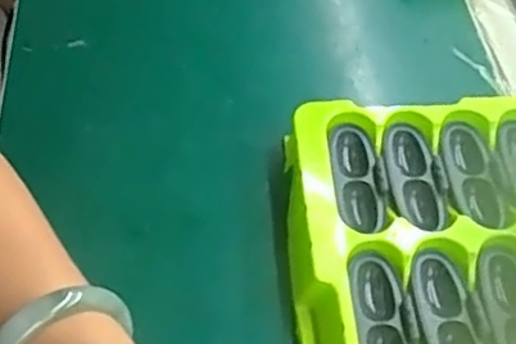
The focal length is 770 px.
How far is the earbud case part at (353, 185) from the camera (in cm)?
39.5
